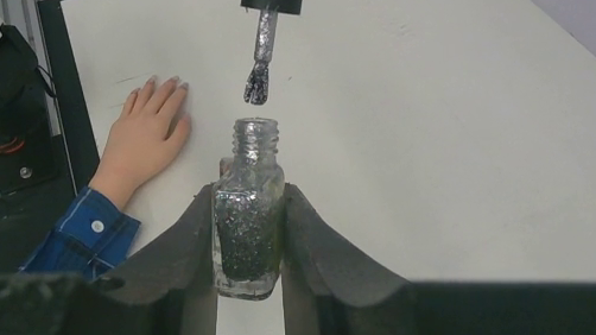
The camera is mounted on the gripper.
Tapping the blue plaid sleeve at pixel (x=89, y=242) on its right side as the camera sees it: will that move the blue plaid sleeve at pixel (x=89, y=242) away from the small bottle at pixel (x=247, y=196)?
Yes
If two balls were rolled at equal speed straight from the camera, one to the small bottle at pixel (x=247, y=196) and one to the blue plaid sleeve at pixel (x=89, y=242), which object would be hit later, the small bottle at pixel (x=247, y=196) or the blue plaid sleeve at pixel (x=89, y=242)?
The blue plaid sleeve
If you're looking at the small bottle at pixel (x=247, y=196) in the image and want to look at the blue plaid sleeve at pixel (x=89, y=242) next, which way do you shift your gaze, right or left?
Left
Suppose a depth sensor read the blue plaid sleeve at pixel (x=89, y=242) as exactly as far away as the small bottle at pixel (x=247, y=196), and the reading for the small bottle at pixel (x=247, y=196) was accurate. Was the reading for the blue plaid sleeve at pixel (x=89, y=242) too high or too low?
Too low
